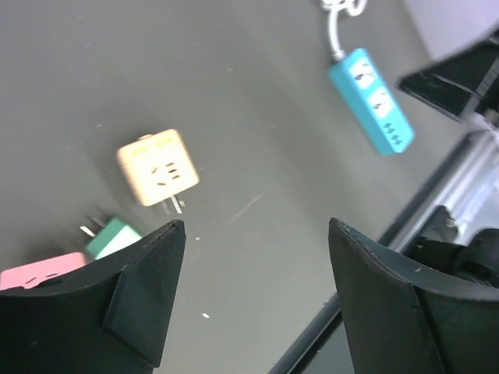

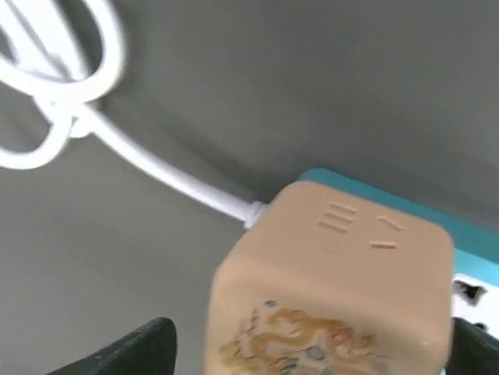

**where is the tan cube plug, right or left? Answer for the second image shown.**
right

